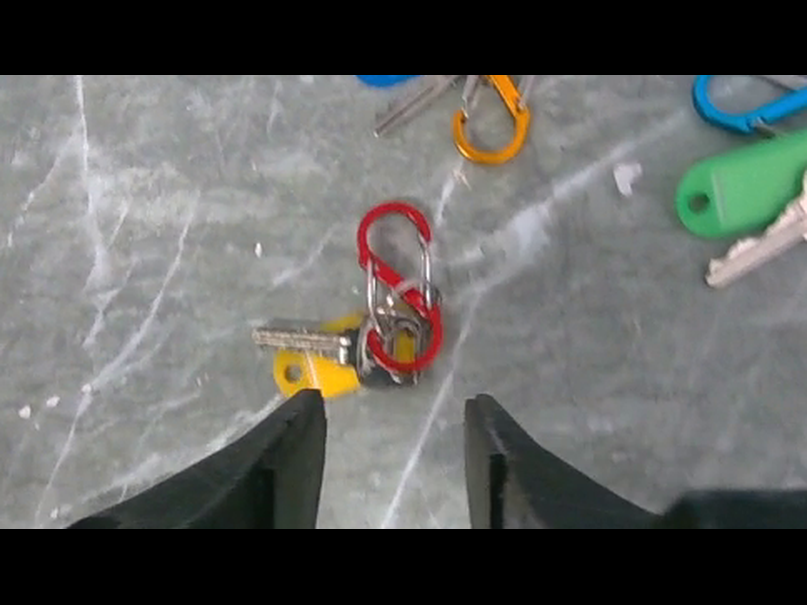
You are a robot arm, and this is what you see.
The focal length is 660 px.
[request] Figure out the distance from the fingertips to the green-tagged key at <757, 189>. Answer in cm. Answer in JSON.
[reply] {"answer_cm": 12}
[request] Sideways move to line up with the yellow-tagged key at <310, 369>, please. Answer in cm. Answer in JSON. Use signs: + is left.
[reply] {"left_cm": 3}
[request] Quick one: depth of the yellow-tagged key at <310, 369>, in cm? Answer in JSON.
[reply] {"answer_cm": 20}
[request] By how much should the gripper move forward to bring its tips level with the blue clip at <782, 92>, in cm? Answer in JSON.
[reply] {"answer_cm": 9}
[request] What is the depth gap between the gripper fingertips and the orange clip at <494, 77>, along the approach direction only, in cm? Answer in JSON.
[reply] {"answer_cm": 10}
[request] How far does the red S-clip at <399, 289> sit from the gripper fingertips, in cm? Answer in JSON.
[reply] {"answer_cm": 5}
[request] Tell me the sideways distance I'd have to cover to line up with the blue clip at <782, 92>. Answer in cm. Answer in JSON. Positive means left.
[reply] {"left_cm": -11}
